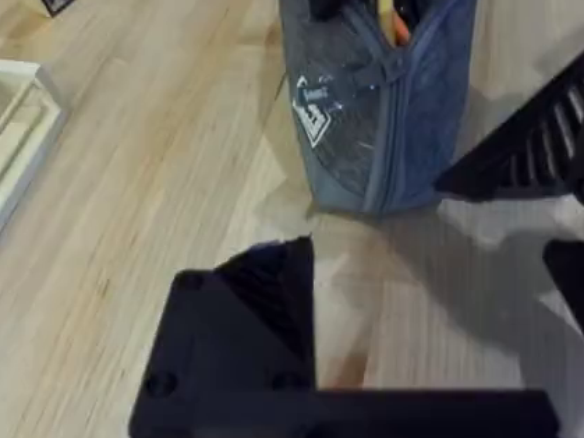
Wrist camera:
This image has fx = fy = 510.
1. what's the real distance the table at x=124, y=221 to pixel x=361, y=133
They're about 0.15 meters apart.
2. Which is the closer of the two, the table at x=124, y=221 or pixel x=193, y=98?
The table at x=124, y=221.
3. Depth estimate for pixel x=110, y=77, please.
It's 0.37 meters away.
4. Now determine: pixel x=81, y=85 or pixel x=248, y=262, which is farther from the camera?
Probably pixel x=81, y=85.
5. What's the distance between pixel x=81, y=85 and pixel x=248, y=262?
I get 0.28 meters.
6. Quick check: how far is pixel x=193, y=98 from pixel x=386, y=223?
Roughly 0.16 meters.
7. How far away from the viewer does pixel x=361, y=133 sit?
The camera is 0.24 meters from pixel x=361, y=133.
